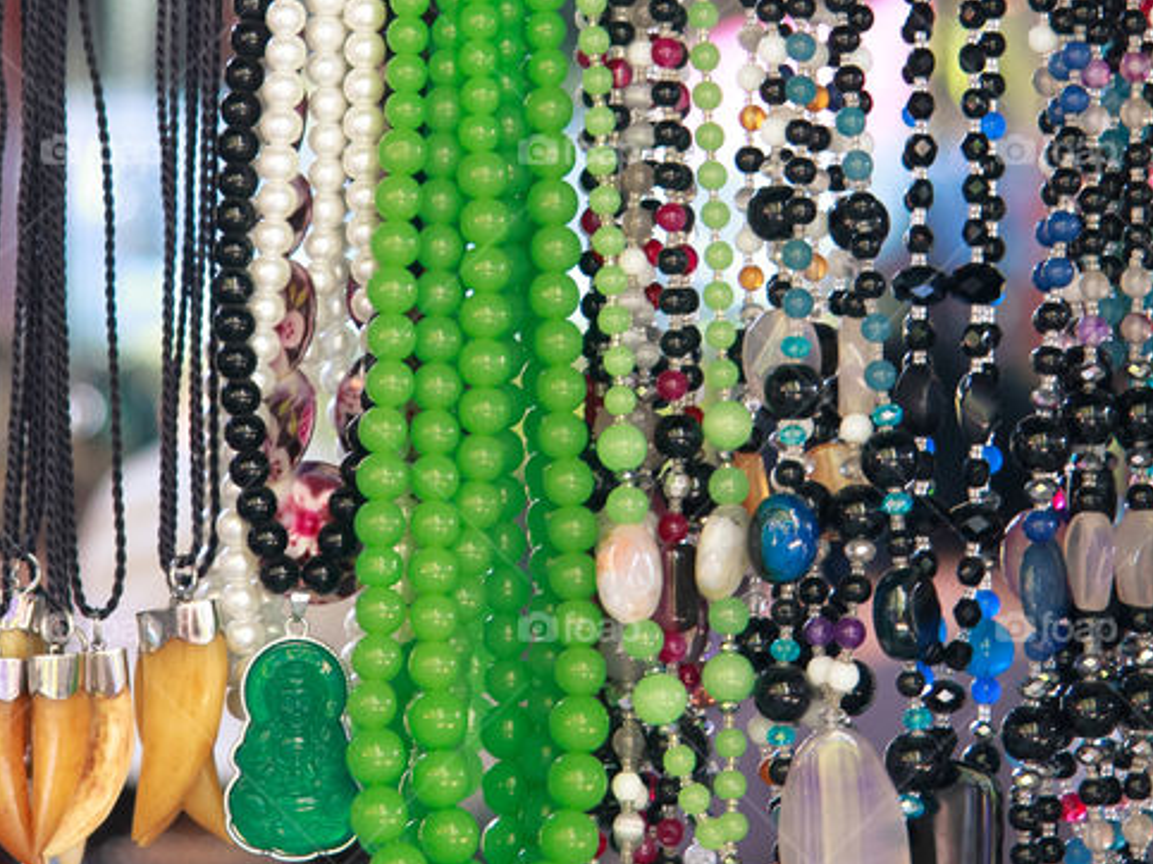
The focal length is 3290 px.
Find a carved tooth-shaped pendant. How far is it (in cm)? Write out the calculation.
Pixel: (175, 710)
Edges: (153, 838), (192, 602)
Size in the image = sqrt((192 - 153)^2 + (838 - 602)^2) = 239 px
Real size: about 6.8 cm
Distance = focal length * real size / size in the image = 3290 * 6.8 / 239 = 93.6 cm
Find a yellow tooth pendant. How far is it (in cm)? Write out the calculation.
Pixel: (1, 724)
Edges: (8, 605), (15, 862)
Size in the image = sqrt((15 - 8)^2 + (862 - 605)^2) = 257 px
Real size: about 7.4 cm
Distance = focal length * real size / size in the image = 3290 * 7.4 / 257 = 94.7 cm
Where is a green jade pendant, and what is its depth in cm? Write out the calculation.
Pixel: (292, 755)
Edges: (287, 860), (297, 638)
Size in the image = sqrt((297 - 287)^2 + (860 - 638)^2) = 222 px
Real size: about 6.3 cm
Distance = focal length * real size / size in the image = 3290 * 6.3 / 222 = 93.4 cm
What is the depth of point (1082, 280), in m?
0.95
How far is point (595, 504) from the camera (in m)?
0.95
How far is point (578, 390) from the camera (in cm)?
92.8
